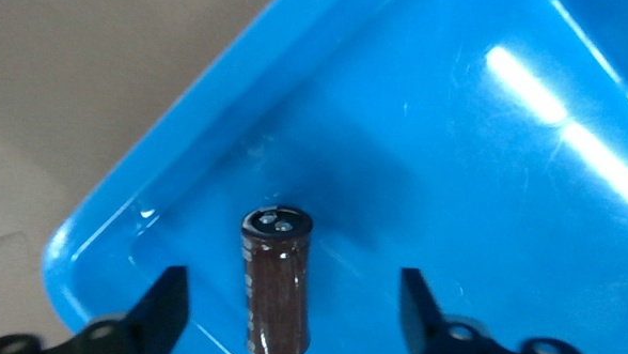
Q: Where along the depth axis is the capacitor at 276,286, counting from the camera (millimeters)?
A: around 162 millimetres
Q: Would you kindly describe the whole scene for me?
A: A blue plastic tray sits on a plain brownish-grey surface, with bright reflections of light on its right side. A dark brown cylinder with a black end and two metal contacts is in the tray, partly cut off by the bottom edge of the photo. Two black gripper fingers reach in from the bottom on either side of it.
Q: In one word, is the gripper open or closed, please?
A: Open
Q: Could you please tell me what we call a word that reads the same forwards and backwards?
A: A palindrome
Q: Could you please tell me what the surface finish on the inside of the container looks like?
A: It is smooth and glossy, with bright light reflections and some faint scuffs.
